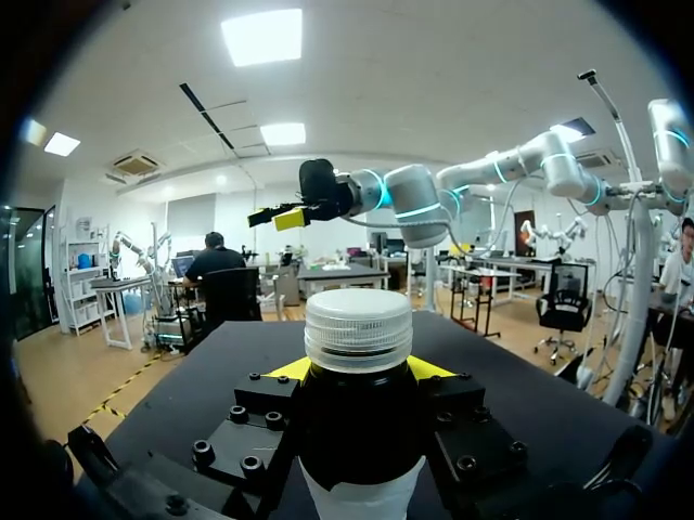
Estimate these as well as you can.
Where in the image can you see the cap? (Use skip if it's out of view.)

(357, 329)

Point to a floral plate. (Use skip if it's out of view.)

skip

